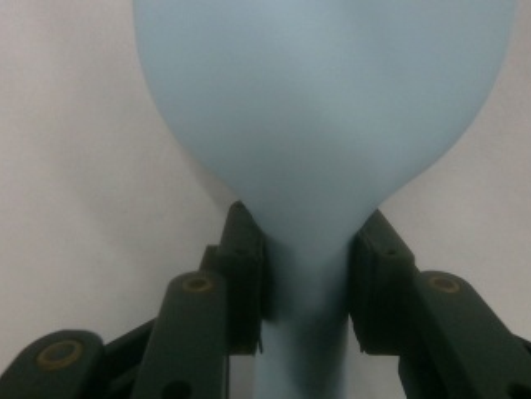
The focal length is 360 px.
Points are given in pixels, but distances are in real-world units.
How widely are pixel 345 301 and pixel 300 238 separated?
0.061ft

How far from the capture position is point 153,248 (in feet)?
0.373

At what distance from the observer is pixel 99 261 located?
11.5 centimetres

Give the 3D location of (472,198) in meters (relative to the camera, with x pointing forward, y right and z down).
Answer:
(0.110, 0.064, 0.000)

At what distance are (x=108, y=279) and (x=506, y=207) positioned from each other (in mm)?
127

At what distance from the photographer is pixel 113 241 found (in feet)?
0.372

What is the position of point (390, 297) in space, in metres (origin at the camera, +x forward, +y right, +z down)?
(0.072, 0.025, 0.020)

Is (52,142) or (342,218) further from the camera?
(52,142)

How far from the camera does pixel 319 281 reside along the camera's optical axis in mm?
80

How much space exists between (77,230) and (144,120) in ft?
0.134

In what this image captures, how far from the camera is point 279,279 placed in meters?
0.081

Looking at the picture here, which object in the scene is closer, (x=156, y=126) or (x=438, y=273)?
(x=438, y=273)

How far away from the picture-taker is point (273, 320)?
0.083 meters

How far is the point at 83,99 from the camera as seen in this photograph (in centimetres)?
10.6

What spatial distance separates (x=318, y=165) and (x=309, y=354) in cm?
4.2

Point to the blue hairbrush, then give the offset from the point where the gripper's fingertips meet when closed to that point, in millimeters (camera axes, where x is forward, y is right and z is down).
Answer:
[324, 107], offset (-43, 2, -24)

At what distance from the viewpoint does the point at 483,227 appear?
0.366 feet
